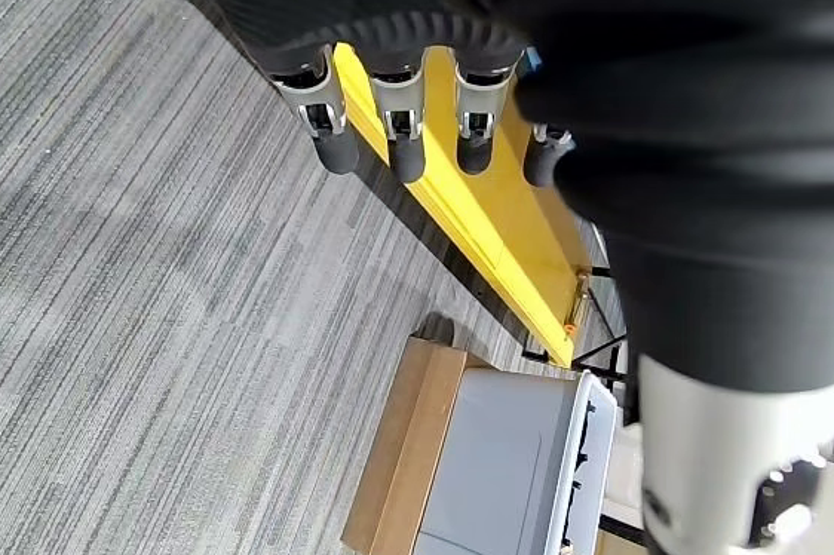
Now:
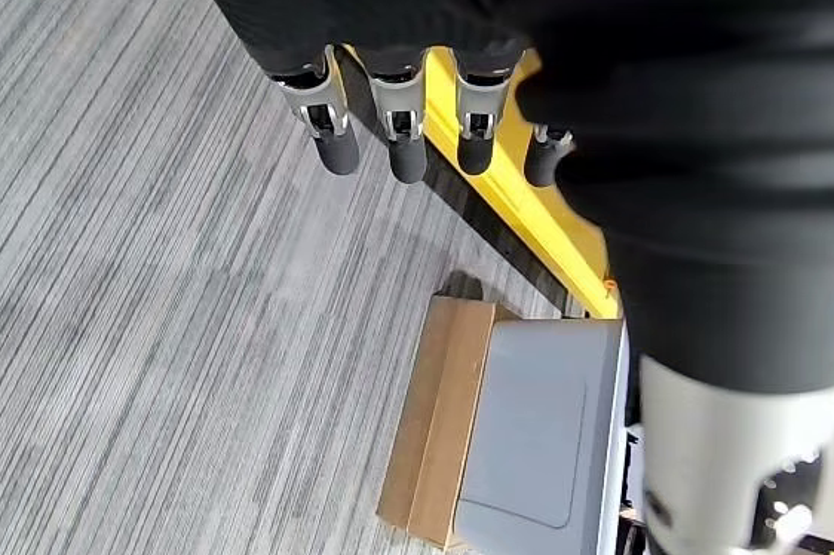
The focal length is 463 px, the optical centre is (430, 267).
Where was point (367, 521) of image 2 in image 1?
[332, 546]
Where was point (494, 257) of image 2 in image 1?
[468, 298]
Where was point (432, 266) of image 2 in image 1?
[412, 309]
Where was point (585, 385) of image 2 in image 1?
[538, 438]
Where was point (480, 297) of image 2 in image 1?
[451, 338]
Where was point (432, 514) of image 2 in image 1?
[393, 543]
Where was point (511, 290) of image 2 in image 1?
[479, 328]
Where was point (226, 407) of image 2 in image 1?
[221, 445]
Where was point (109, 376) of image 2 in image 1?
[125, 420]
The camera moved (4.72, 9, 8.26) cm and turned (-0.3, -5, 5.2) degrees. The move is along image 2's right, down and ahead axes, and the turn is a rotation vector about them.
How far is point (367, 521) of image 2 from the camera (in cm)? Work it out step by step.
Match in image 1: (332, 546)
Lens distortion: small
Without the rotation = (332, 546) rotated by (0.3, 5, -5.2) degrees = (399, 545)
Shift in x = 399 − 367 = 32 px
Pixels from centre = 399 − 430 = -31 px
Depth = (focal length × move right − pixels from centre × move ahead) / shift = (463 × 4.72 − (-31) × 8.26) / 32 = (2185.36 − (-256.06)) / 32 = 2441.42 / 32 = 76.3 cm
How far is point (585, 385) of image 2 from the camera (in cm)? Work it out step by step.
Match in image 1: (538, 438)
Lens distortion: small
Without the rotation = (538, 438) rotated by (0.3, 5, -5.2) degrees = (597, 427)
Shift in y = 427 − 385 = 42 px
Pixels from centre = 427 − 267 = 160 px
Depth = (focal length × move down − pixels from centre × move ahead) / shift = (463 × 9 − 160 × 8.26) / 42 = (4167 − 1321.6) / 42 = 2845.4 / 42 = 67.7 cm
